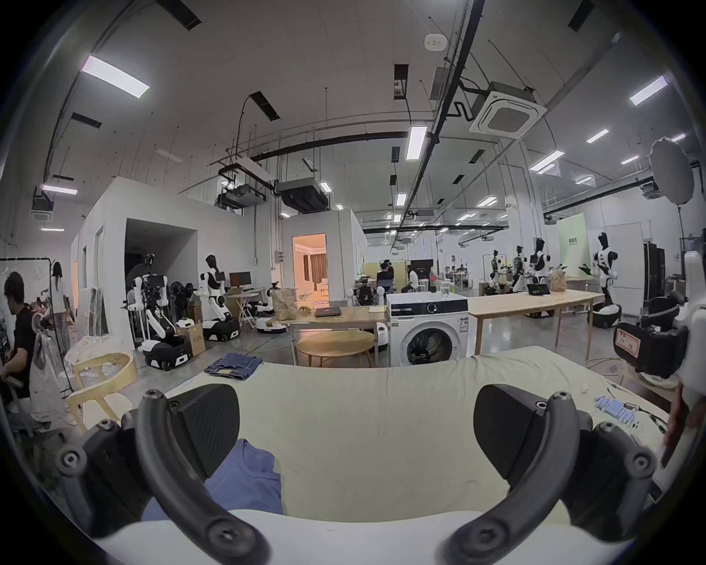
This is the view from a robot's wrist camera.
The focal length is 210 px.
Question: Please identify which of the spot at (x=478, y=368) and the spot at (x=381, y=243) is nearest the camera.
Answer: The spot at (x=478, y=368)

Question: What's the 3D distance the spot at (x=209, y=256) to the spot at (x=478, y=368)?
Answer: 13.3 ft

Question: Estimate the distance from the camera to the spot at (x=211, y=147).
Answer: 14.7 ft

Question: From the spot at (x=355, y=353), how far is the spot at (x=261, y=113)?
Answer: 18.9 ft

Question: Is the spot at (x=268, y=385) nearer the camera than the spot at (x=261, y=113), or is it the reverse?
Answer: The spot at (x=268, y=385)

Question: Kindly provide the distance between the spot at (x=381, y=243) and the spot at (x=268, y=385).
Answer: 25.6 ft

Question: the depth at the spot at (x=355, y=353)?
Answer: 5.3 ft

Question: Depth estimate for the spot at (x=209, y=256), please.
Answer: 10.4 ft

